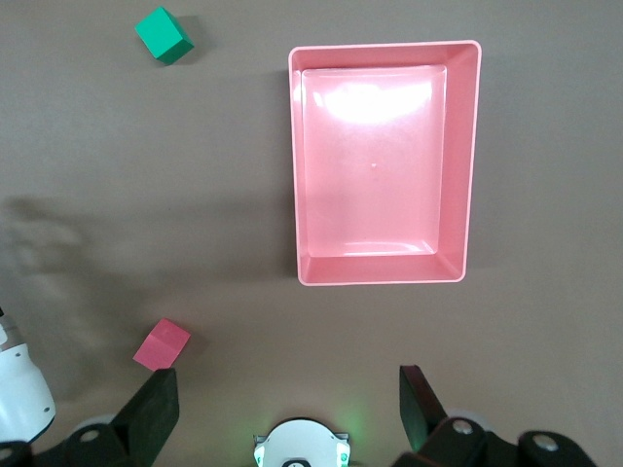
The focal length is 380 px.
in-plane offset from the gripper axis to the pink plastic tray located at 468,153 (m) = right: 0.23; up: 0.13
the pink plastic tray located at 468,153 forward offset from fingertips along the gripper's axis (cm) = 36
